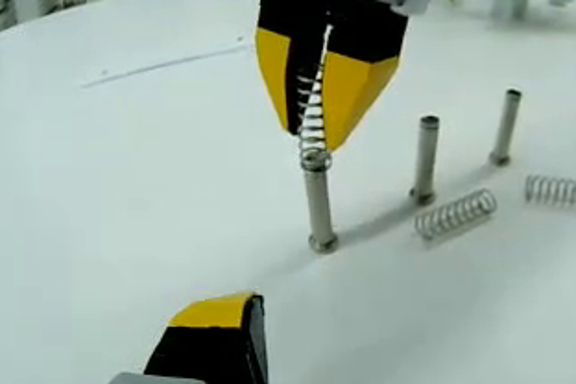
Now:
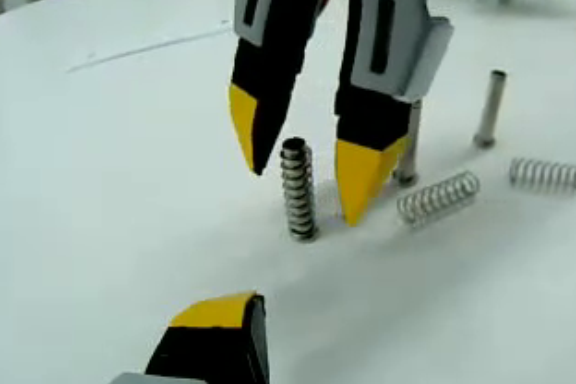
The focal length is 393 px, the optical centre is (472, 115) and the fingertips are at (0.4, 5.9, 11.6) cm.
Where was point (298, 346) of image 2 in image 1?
[307, 357]
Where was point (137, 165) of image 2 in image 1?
[152, 177]
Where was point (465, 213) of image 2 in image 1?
[481, 230]
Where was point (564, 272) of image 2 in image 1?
out of view
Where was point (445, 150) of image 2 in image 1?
[462, 169]
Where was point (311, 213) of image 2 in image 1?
[328, 225]
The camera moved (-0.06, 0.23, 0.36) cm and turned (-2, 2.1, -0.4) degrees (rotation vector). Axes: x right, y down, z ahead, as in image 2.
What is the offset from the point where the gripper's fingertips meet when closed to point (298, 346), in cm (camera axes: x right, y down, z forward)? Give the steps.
In image 1: (307, 357)
Lens distortion: too large to triangulate
Estimated depth: about 13.6 cm
Right of the camera: about -7.5 cm
Down from the camera: about 10.0 cm
From the fingertips = (right, down, depth) - fingertips = (-7.5, 10.0, 13.6) - (0.4, 5.9, 11.6) = (-7.9, 4.1, 2.0) cm
Between the fingers? no
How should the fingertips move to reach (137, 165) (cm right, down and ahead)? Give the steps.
In image 1: (152, 177)
Lens distortion: too large to triangulate
Estimated depth: about 19.7 cm
Right of the camera: about -23.3 cm
Down from the camera: about 3.5 cm
From the fingertips = (right, down, depth) - fingertips = (-23.3, 3.5, 19.7) - (0.4, 5.9, 11.6) = (-23.7, -2.4, 8.1) cm
Between the fingers? no
